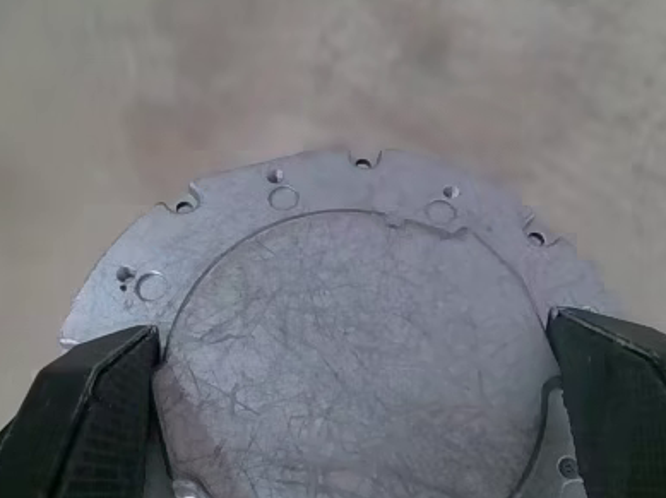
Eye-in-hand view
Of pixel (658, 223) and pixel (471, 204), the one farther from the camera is pixel (658, 223).
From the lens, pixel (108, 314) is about ten centimetres away.
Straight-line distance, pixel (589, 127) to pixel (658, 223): four centimetres.
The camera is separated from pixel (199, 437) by nine centimetres.
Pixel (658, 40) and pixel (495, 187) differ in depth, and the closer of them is pixel (495, 187).
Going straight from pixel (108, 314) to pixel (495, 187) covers seven centimetres.
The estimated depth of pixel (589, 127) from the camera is twenty-three centimetres.
